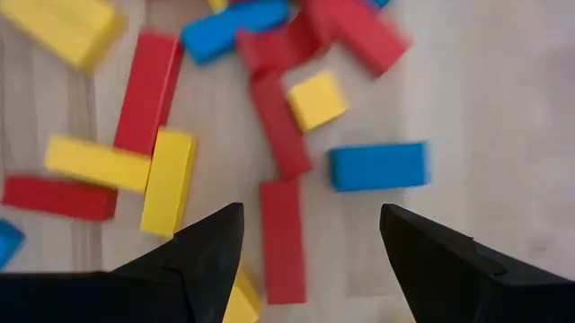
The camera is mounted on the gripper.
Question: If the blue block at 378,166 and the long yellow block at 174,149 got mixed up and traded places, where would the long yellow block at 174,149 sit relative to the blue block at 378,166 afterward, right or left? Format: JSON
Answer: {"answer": "right"}

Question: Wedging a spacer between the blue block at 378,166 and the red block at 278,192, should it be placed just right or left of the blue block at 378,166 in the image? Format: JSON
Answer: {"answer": "left"}

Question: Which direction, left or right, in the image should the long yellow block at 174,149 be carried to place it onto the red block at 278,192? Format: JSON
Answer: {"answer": "right"}

